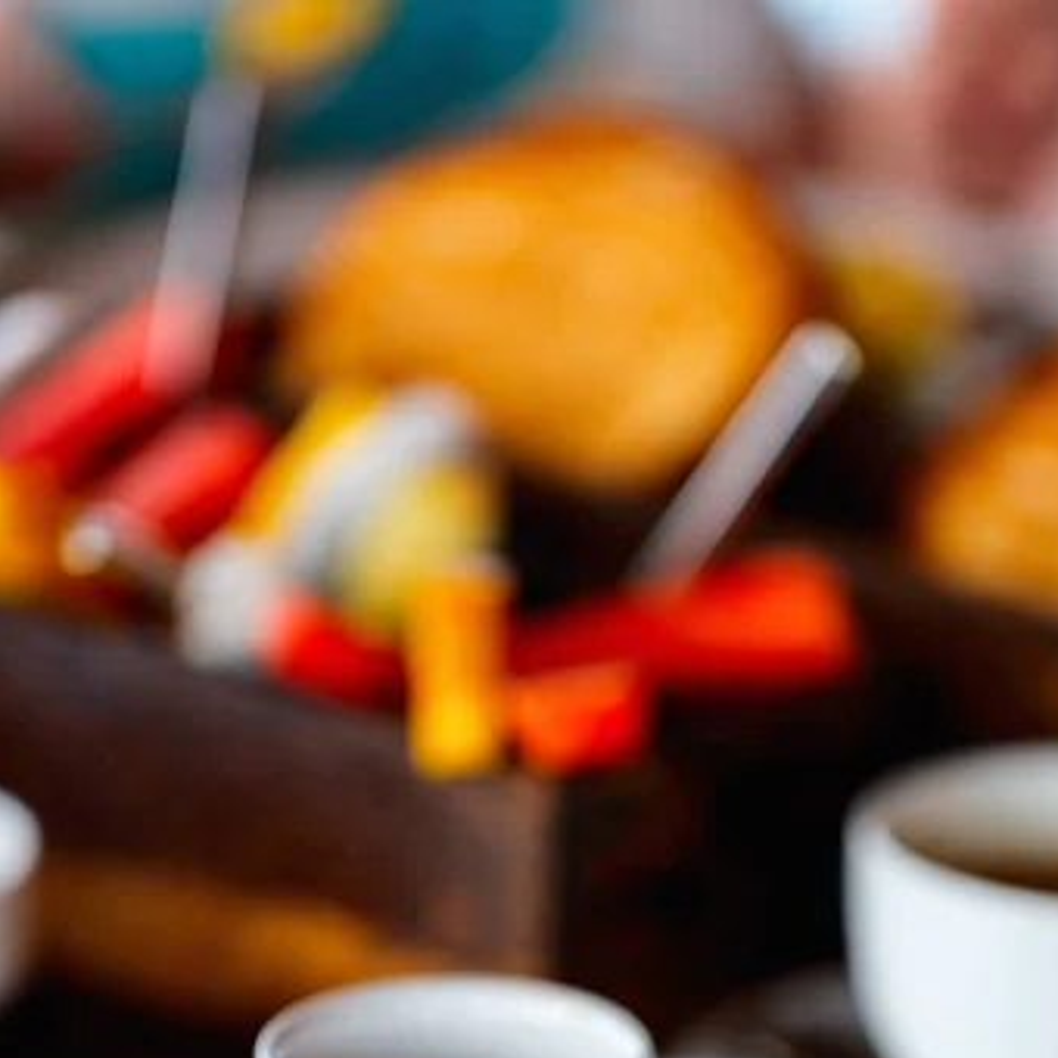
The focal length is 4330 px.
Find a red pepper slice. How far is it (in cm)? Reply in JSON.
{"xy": [714, 627], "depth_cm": 75.8}
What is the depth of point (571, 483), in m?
0.836
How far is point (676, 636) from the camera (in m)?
0.758
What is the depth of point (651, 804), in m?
0.714
